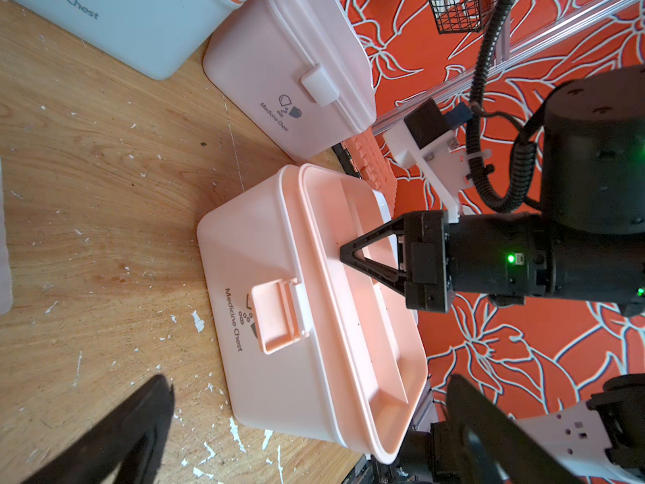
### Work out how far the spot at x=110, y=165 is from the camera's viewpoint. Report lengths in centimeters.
~22.7 centimeters.

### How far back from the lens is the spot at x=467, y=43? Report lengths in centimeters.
~67.2 centimeters.

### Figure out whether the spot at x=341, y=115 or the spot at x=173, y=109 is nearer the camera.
The spot at x=173, y=109.

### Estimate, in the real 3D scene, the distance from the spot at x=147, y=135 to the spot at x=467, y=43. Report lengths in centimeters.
~76.2 centimeters.

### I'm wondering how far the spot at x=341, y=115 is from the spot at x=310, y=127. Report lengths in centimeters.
~5.0 centimeters.

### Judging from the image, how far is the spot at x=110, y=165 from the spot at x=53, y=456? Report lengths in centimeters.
~19.9 centimeters.

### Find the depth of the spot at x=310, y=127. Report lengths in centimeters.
~40.6 centimeters.

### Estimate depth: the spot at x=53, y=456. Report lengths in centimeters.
~16.3 centimeters.

